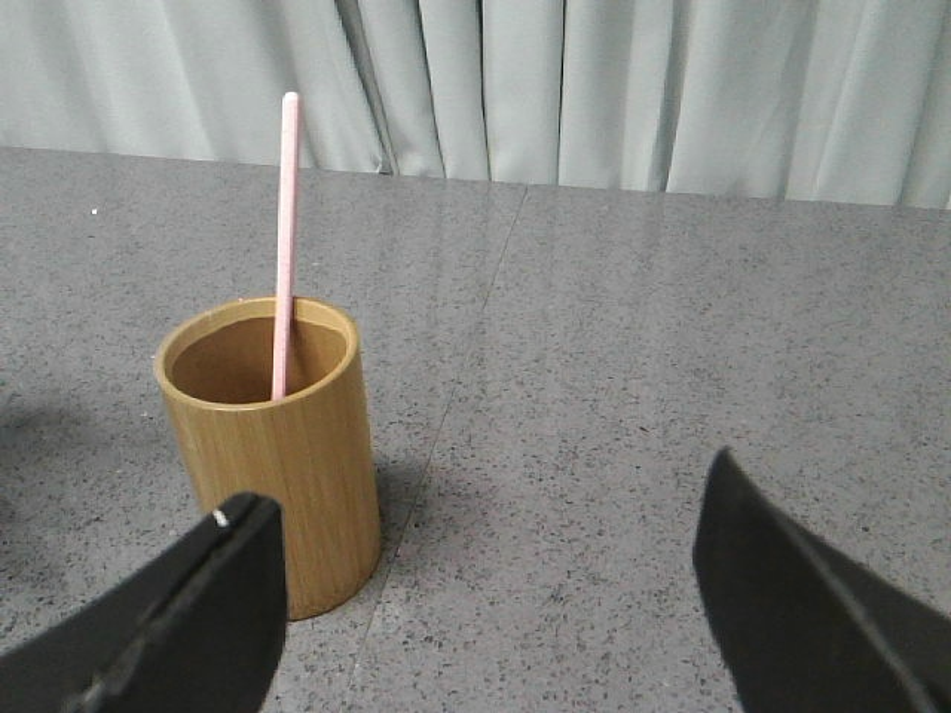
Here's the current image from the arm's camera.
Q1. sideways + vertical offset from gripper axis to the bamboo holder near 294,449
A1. 7 centimeters to the left, then 7 centimeters down.

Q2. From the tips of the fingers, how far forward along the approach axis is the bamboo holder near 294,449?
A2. ~16 centimeters.

